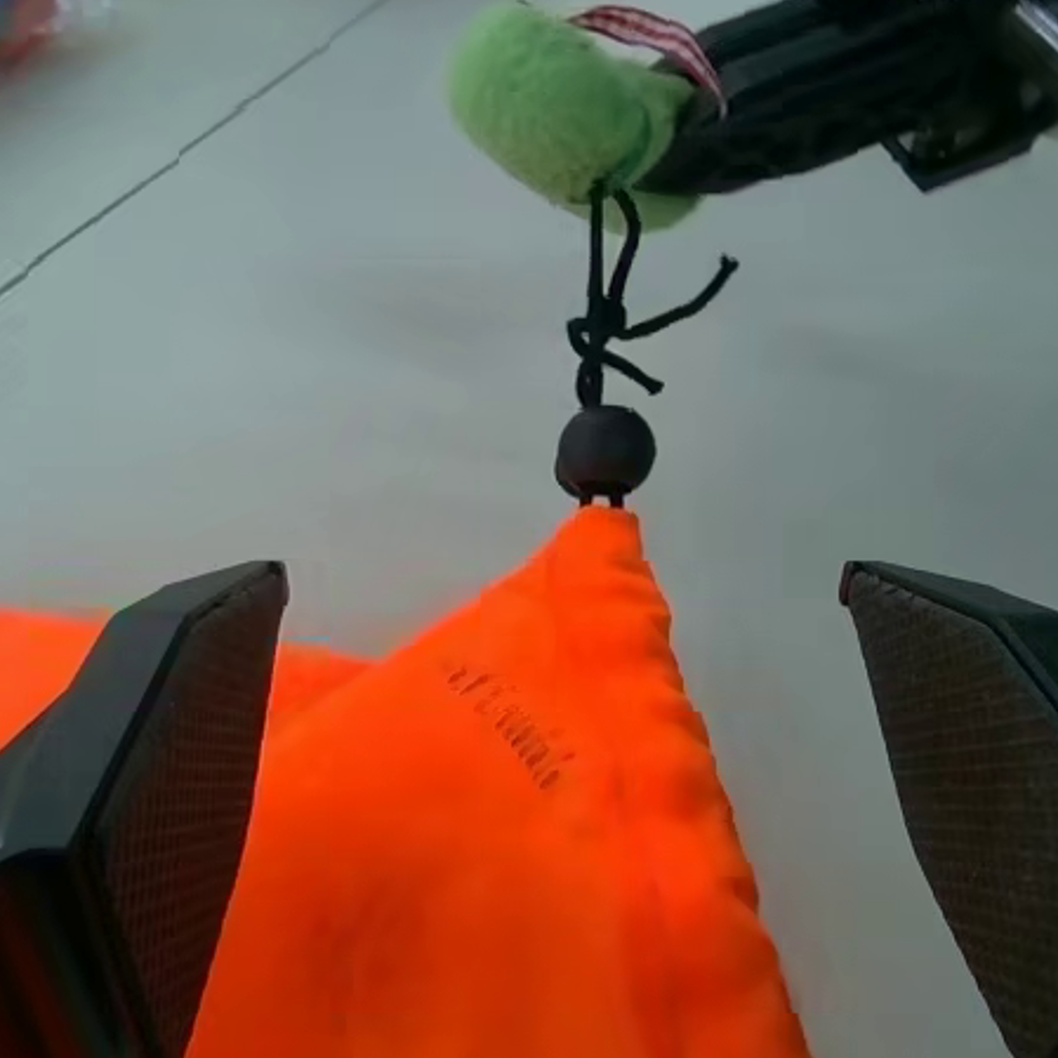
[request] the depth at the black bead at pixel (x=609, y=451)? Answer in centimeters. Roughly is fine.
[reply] around 16 centimeters
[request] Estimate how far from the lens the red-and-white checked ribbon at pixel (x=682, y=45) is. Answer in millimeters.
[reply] around 178 millimeters
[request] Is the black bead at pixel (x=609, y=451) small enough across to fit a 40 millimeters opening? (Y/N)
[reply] Y
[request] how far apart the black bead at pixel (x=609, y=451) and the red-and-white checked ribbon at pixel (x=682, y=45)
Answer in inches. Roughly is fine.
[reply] around 3 inches
